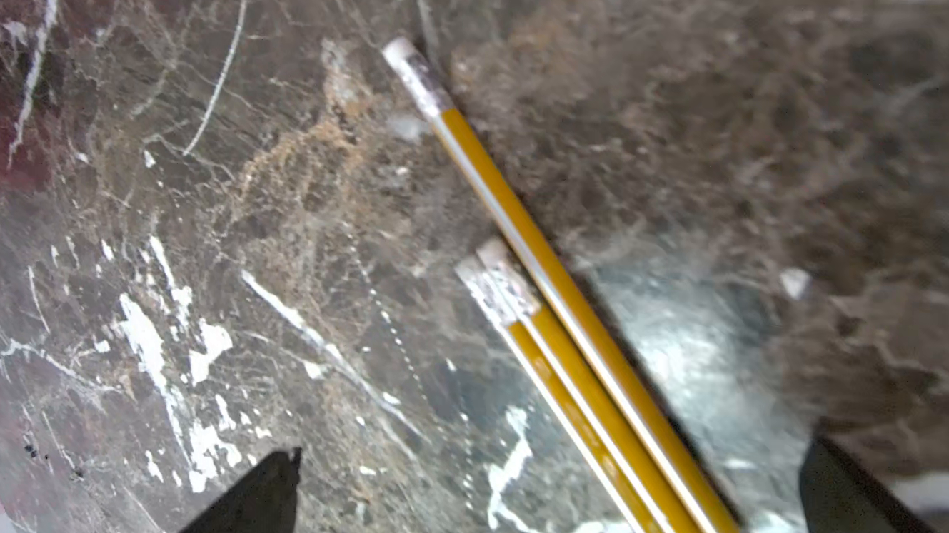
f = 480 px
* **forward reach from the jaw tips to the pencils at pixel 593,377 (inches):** 1
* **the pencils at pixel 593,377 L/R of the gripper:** right
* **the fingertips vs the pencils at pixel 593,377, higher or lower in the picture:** lower
